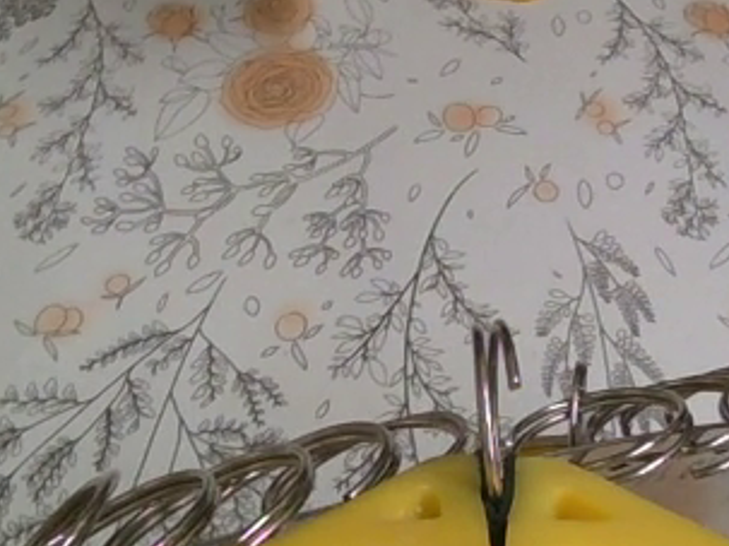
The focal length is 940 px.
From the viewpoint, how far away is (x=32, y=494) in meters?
0.256

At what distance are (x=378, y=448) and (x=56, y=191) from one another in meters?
0.139

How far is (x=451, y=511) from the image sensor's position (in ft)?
0.274

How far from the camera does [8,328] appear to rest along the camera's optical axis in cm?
28.5

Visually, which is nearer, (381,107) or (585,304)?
(585,304)

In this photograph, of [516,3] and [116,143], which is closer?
[116,143]

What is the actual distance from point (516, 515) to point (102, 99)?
0.286m

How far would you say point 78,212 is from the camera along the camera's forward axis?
1.005 ft

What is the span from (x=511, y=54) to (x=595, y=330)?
116 mm

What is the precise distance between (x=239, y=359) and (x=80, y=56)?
0.474 ft

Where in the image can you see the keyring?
[713,434]

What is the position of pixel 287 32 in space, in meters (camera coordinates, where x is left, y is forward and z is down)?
(0.028, 0.346, -0.089)

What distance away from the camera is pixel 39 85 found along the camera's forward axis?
341 mm

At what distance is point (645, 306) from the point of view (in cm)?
26.8

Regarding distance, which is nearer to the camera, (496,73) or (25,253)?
(25,253)

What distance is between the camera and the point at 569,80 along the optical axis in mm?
321

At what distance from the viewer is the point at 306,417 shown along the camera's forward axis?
0.260 m

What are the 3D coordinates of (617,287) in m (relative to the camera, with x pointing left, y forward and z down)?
(-0.075, 0.272, 0.004)
